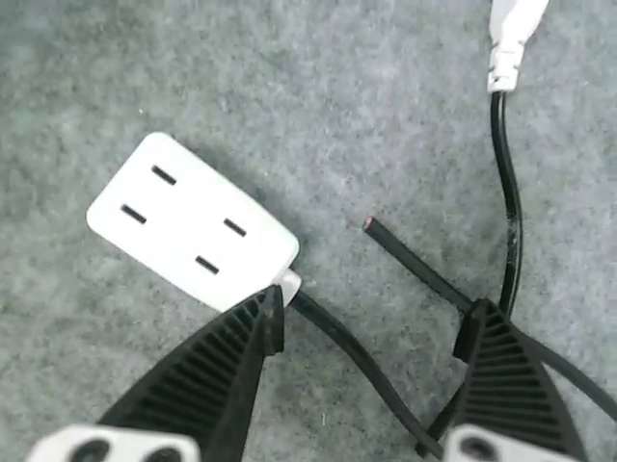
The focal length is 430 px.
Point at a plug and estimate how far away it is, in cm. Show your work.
Pixel: (168, 209)
Endpoints: (117, 172), (289, 301)
Apparent size = √((289 - 117)² + (301 - 172)²) = 215 px
Actual size ≈ 5.8 cm
Distance from the camera = focal length · actual size / apparent size = 430 · 5.8 / 215 = 11.6 cm
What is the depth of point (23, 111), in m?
0.119
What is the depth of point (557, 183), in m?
0.157
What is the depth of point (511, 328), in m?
0.105
